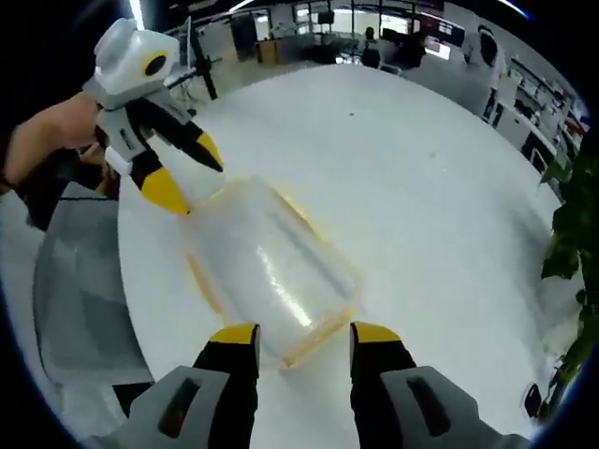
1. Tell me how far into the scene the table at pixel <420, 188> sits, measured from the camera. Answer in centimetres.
27.8cm
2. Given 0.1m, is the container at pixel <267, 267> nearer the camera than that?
no
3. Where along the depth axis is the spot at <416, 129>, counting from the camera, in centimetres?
37.9cm
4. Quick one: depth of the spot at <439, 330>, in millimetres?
171mm
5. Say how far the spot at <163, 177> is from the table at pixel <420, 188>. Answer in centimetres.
34.2cm
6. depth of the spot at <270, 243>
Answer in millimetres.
248mm
